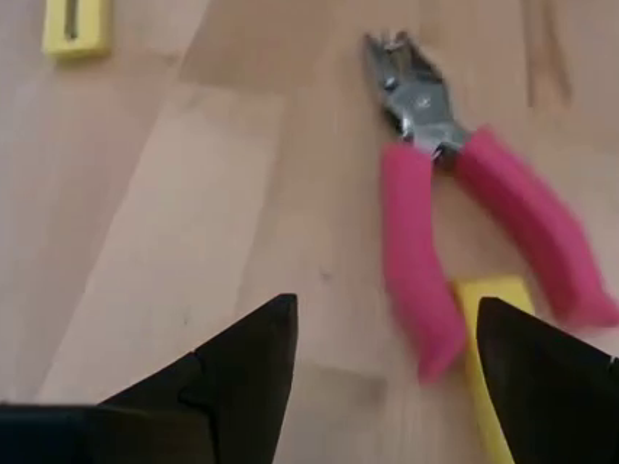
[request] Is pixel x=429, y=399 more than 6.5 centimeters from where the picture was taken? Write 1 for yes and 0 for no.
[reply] 1
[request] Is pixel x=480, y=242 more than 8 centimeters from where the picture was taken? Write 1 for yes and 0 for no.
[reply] 1
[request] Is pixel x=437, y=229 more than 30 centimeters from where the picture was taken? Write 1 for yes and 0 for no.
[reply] 0
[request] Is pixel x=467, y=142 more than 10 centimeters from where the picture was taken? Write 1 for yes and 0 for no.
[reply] 1
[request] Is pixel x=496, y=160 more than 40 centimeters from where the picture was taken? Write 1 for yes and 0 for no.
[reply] 0
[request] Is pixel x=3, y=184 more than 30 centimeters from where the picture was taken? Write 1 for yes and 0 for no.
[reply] 0
